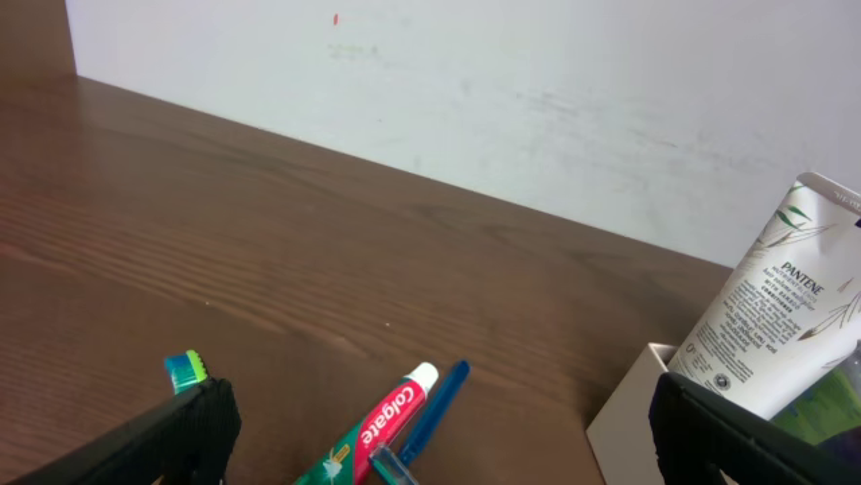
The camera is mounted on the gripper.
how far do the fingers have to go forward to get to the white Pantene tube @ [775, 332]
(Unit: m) 0.094m.
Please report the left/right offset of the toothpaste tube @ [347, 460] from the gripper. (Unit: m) 0.046m to the left.
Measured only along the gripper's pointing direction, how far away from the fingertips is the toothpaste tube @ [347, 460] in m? 0.090m.
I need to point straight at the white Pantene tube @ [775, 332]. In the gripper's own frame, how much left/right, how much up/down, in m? 0.162m to the right, 0.055m down.
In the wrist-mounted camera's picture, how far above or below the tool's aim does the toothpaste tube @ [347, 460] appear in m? 0.137m down.
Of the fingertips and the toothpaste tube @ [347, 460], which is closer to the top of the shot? The fingertips.
